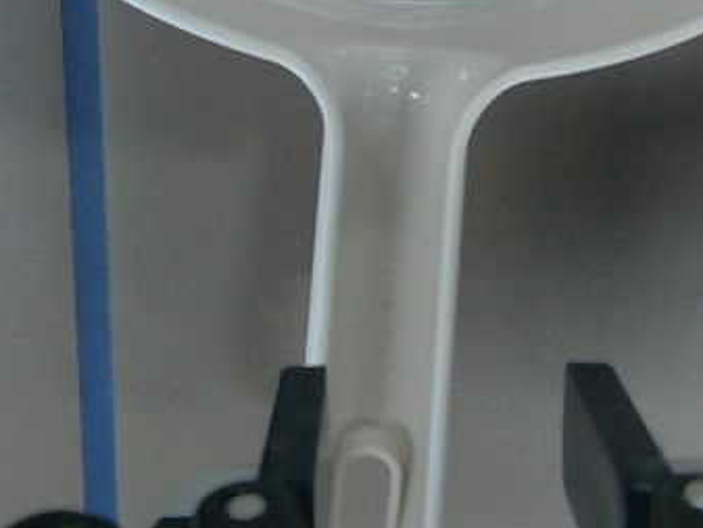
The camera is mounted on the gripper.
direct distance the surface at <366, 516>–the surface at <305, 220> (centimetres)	9
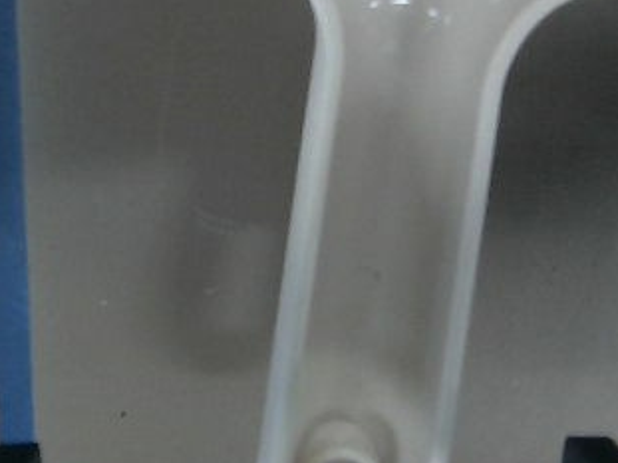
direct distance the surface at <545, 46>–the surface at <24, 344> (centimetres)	15
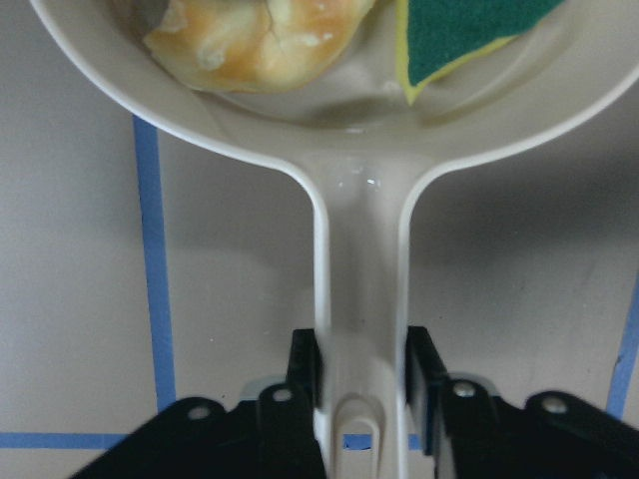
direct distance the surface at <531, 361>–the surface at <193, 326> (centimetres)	17
